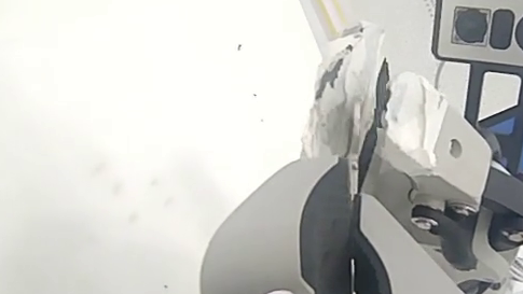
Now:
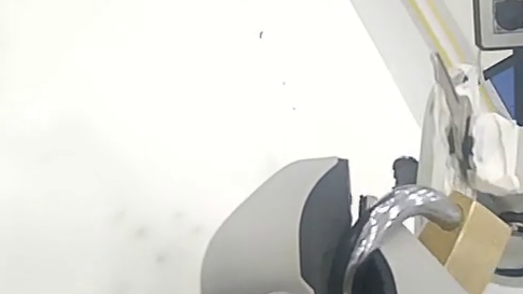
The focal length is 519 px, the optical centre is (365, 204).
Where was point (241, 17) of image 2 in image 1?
[220, 26]
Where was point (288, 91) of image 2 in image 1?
[255, 103]
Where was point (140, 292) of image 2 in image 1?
[101, 247]
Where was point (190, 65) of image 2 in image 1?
[171, 52]
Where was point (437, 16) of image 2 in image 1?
hidden
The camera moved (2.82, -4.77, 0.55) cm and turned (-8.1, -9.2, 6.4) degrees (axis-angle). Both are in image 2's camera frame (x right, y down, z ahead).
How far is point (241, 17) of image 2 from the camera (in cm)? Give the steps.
Match in image 1: (220, 26)
Lens distortion: small
With the camera's turn undone = (220, 26) rotated by (8.1, 9.2, -6.4) degrees = (278, -39)
Shift in y = -39 − 17 = -56 px
Pixels from centre = -39 − 204 = -243 px
Depth = (focal length × move down − pixels from centre × move ahead) ÷ shift = (519 × (-4.77) − (-243) × 0.55) ÷ (-56) = (-2475.63 − (-133.65)) ÷ (-56) = -2341.98 ÷ (-56) = 41.8 cm
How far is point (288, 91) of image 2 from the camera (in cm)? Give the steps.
Match in image 1: (255, 103)
Lens distortion: small
With the camera's turn undone = (255, 103) rotated by (8.1, 9.2, -6.4) degrees = (323, 36)
Shift in y = 36 − 91 = -55 px
Pixels from centre = 36 − 204 = -168 px
Depth = (focal length × move down − pixels from centre × move ahead) ÷ shift = (519 × (-4.77) − (-168) × 0.55) ÷ (-55) = (-2475.63 − (-92.4)) ÷ (-55) = -2383.23 ÷ (-55) = 43.3 cm
